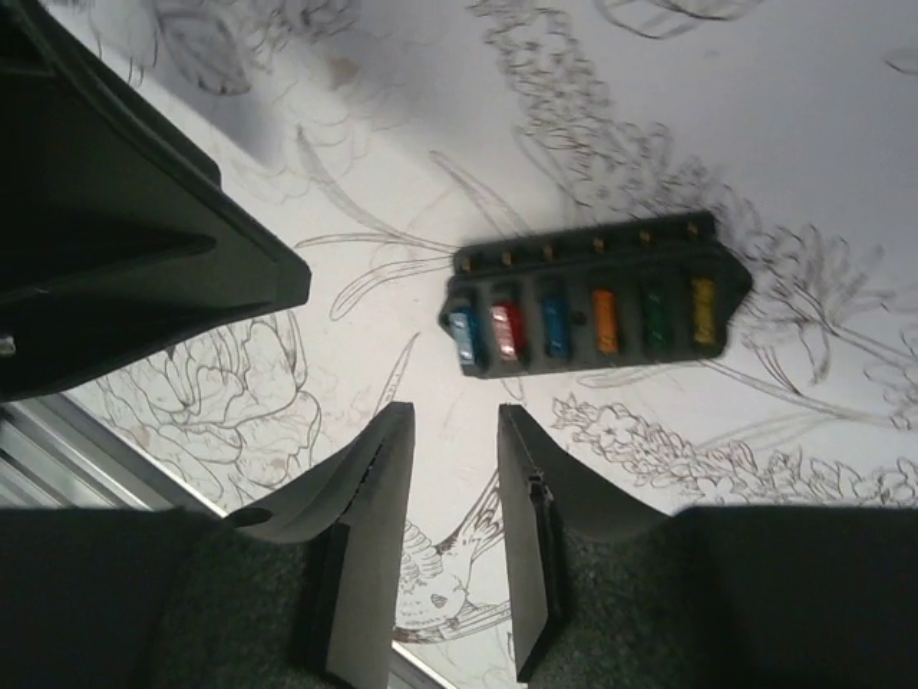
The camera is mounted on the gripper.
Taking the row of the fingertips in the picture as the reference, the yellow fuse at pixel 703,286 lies above it.
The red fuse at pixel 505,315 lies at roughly 194 mm from the camera.
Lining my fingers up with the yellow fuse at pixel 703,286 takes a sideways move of 79 mm right.
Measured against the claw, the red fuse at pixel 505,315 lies right.
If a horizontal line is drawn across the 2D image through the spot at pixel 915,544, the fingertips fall above it.
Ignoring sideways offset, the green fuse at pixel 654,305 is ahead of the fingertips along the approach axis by 43 mm.
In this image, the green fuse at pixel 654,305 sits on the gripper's right.
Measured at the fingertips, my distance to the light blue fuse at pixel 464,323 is 59 mm.
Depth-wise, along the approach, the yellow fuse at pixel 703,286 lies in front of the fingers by 44 mm.
